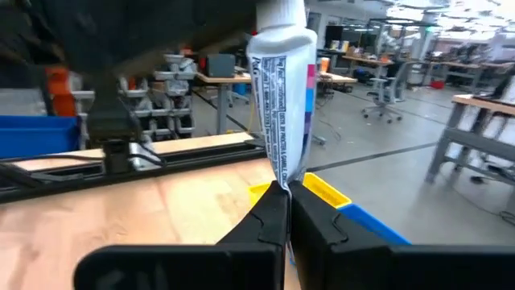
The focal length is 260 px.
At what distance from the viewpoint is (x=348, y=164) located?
2.700m

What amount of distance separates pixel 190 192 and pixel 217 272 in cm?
51.5

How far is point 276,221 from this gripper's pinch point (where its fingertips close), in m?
0.040

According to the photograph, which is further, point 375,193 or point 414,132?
point 414,132

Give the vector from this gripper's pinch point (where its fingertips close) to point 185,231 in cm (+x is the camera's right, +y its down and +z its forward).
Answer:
(-13.0, 12.0, 31.8)

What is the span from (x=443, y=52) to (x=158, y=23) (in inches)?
248.66

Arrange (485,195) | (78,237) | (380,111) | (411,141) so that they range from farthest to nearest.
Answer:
(380,111), (411,141), (485,195), (78,237)

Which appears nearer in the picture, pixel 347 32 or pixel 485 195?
pixel 485 195

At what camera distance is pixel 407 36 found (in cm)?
501.7

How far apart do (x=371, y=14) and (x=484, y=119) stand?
3421 millimetres

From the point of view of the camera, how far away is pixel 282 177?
0.093 metres

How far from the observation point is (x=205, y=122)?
3.200 metres

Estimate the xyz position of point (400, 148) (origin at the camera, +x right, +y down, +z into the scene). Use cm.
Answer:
(175.8, 2.6, 321.5)

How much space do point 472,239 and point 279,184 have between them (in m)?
2.319

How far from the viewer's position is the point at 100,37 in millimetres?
85

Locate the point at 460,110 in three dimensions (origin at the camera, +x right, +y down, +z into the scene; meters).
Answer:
(1.818, -0.322, 2.317)

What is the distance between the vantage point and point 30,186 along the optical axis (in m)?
0.453

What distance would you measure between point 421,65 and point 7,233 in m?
6.210

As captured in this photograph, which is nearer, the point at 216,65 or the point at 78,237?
the point at 78,237

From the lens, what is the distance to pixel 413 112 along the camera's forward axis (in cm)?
483.0

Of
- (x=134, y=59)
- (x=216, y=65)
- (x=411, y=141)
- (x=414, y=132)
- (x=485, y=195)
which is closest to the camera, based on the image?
(x=134, y=59)

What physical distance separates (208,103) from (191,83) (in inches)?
68.51

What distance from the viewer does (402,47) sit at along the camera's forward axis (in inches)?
200.13

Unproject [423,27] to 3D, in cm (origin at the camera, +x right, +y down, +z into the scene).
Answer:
(317.0, -228.3, 495.0)

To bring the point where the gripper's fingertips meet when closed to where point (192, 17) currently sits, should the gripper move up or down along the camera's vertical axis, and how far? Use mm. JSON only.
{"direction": "up", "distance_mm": 60}

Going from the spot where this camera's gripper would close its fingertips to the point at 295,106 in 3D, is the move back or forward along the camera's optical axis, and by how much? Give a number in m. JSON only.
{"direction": "back", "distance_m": 0.017}

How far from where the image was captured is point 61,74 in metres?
1.977
